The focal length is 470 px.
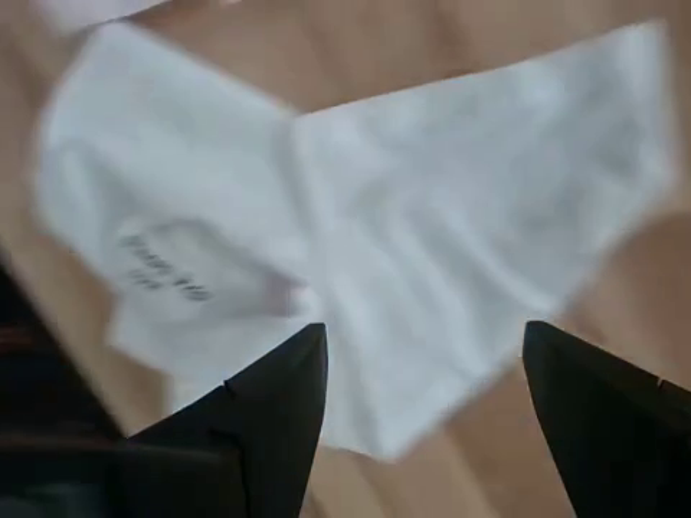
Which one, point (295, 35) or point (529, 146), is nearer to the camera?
point (529, 146)

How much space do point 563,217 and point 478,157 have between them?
1.58 inches

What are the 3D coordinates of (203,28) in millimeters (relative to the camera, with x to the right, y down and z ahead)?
(-60, -99, 205)

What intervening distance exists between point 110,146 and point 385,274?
0.14 m

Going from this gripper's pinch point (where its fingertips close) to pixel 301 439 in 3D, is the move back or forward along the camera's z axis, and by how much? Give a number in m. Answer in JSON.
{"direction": "back", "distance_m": 0.025}

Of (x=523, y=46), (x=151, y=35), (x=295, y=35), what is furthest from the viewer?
(x=151, y=35)

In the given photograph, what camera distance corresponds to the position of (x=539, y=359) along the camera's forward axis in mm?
92

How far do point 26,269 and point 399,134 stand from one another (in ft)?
0.76

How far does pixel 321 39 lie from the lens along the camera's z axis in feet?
0.61

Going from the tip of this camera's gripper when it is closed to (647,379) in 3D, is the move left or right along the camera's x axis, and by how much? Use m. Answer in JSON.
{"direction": "right", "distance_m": 0.028}

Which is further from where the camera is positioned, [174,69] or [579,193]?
[174,69]

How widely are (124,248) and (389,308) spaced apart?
136mm

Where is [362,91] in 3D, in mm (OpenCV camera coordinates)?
(7, -67, 187)

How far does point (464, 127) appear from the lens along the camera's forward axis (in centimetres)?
17.4

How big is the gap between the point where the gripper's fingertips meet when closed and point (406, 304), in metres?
0.10

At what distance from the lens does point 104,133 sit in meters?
0.23

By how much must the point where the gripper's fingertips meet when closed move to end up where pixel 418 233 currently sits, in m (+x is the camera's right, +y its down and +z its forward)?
(0.009, -0.029, 0.079)

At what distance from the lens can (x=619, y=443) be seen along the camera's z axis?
6.6 cm

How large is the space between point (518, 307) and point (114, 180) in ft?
0.64

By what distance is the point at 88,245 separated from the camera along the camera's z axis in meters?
0.25

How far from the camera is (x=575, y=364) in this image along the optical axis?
7.8 centimetres

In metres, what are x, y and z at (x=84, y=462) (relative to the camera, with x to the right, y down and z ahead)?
(-0.019, 0.015, 0.036)

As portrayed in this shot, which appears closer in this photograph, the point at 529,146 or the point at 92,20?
the point at 529,146

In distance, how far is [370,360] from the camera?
219mm

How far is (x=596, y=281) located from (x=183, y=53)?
0.649 feet

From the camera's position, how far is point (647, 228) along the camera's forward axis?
0.16 meters

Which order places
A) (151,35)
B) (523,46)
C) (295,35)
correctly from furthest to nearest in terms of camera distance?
1. (151,35)
2. (295,35)
3. (523,46)
